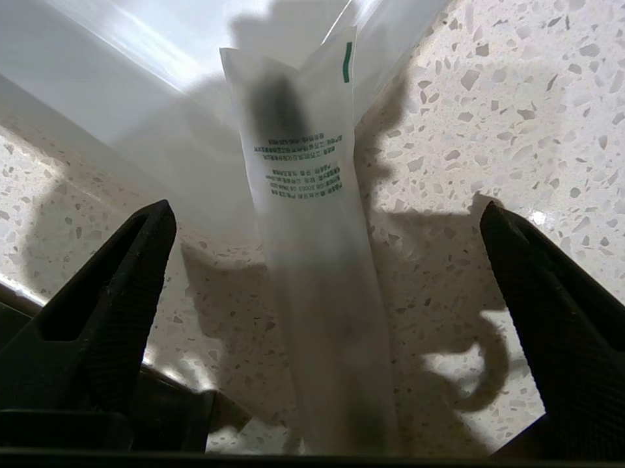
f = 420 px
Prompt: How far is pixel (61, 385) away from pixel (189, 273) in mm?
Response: 83

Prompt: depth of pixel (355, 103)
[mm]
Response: 128

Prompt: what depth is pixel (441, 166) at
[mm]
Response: 132

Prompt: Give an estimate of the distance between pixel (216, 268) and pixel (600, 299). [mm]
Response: 110

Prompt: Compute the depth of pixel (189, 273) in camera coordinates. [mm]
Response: 149

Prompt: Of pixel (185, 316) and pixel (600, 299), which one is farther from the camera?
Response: pixel (185, 316)

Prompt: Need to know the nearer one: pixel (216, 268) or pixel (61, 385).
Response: pixel (61, 385)

